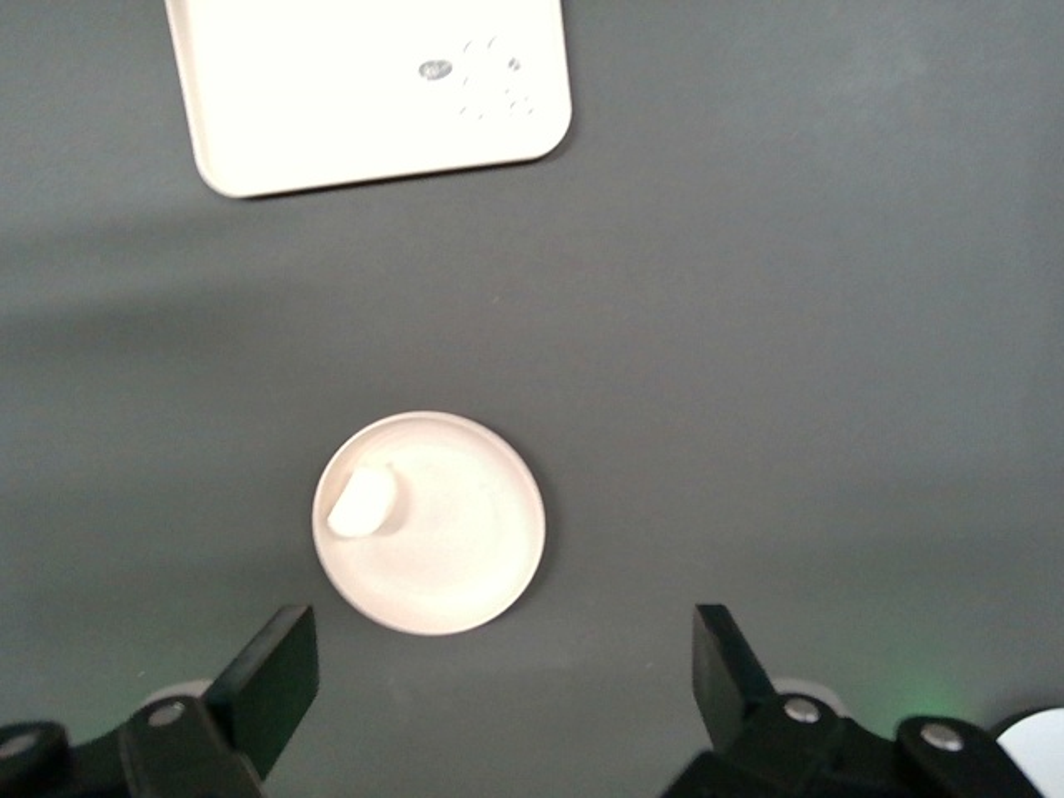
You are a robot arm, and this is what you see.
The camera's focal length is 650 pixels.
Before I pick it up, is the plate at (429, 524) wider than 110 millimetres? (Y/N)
Y.

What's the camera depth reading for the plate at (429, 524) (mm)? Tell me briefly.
The plate at (429, 524) sits 567 millimetres from the camera.

